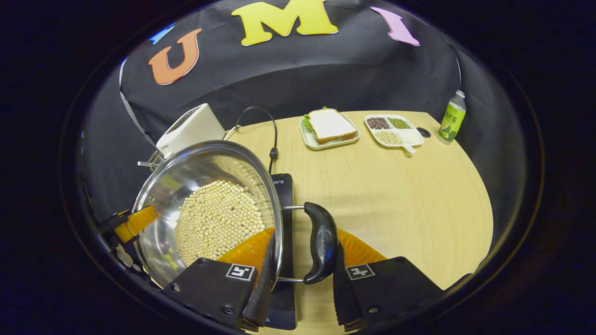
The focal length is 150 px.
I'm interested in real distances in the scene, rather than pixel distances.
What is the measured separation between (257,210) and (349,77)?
24.02 inches

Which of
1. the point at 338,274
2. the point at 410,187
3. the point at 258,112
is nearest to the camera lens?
the point at 338,274

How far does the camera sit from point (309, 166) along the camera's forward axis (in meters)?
0.350

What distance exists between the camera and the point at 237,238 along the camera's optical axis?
16.0 cm

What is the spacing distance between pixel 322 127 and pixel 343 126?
57mm

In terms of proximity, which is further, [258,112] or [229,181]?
[258,112]

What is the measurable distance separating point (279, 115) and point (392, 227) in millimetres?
609

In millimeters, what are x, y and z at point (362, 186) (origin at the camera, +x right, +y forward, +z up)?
(131, 290, -37)

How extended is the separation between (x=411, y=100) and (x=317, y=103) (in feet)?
1.610

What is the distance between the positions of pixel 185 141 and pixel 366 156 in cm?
45.6

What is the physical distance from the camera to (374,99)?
1.760ft

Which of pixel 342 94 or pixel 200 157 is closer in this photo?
pixel 200 157

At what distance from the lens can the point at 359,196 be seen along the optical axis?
27.8 cm

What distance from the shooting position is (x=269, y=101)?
0.551 metres

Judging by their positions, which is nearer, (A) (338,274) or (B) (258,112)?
(A) (338,274)

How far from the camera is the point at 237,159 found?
0.579 feet

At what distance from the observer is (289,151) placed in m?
0.393

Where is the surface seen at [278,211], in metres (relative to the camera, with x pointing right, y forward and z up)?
(-0.017, 0.118, -0.038)

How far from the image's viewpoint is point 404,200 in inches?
9.70

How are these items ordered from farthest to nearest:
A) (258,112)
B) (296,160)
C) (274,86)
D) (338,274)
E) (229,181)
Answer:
(258,112), (274,86), (296,160), (229,181), (338,274)

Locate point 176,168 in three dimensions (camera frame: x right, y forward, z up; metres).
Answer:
(-0.213, 0.196, 0.005)

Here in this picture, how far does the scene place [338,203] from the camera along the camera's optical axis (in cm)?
27.7

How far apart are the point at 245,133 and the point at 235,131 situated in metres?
0.062
